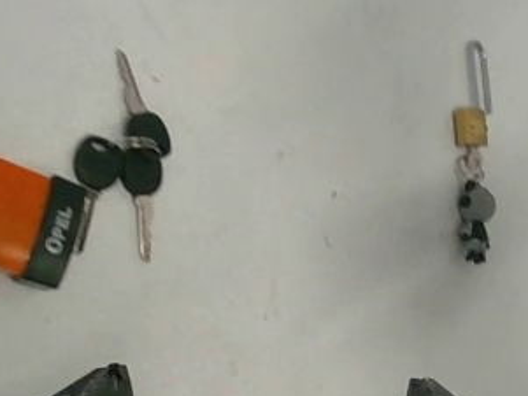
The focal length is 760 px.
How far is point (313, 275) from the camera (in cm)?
44.1
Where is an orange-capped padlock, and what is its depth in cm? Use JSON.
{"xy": [18, 230], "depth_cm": 30.1}
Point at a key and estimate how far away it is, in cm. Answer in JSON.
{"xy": [142, 177], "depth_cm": 36.0}
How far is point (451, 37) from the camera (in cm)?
54.3
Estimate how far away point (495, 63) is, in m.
0.58
